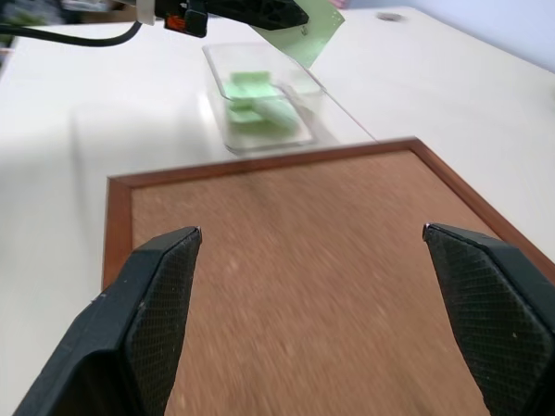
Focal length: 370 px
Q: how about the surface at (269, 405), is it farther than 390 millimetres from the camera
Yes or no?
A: No
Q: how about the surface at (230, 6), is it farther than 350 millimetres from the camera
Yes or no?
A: No
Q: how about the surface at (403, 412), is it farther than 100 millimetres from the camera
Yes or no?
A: Yes
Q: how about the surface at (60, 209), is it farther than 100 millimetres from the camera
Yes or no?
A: Yes
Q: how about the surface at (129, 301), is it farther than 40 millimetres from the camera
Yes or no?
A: Yes
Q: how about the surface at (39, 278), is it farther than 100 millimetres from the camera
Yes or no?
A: Yes
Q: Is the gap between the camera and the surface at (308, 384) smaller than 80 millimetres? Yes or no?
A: No
